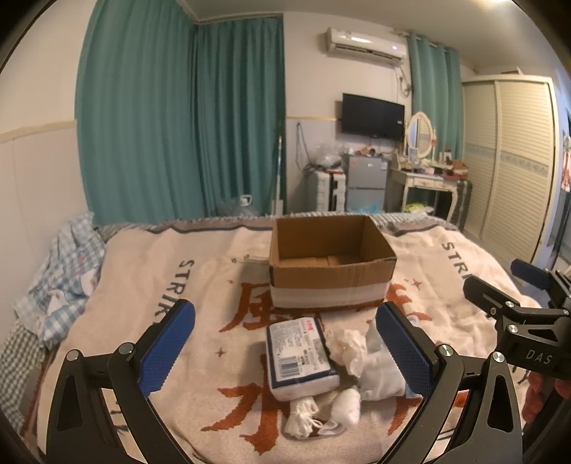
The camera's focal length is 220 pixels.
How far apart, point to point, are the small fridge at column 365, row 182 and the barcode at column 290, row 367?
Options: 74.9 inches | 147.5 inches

74.9 inches

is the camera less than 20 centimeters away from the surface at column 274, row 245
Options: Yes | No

No

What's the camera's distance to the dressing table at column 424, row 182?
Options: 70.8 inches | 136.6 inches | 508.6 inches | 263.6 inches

70.8 inches

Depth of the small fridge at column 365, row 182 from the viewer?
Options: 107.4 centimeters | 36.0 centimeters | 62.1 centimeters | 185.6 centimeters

185.6 centimeters

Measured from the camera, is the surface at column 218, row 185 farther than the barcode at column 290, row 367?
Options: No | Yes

Yes

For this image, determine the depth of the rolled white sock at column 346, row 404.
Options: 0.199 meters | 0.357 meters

0.199 meters

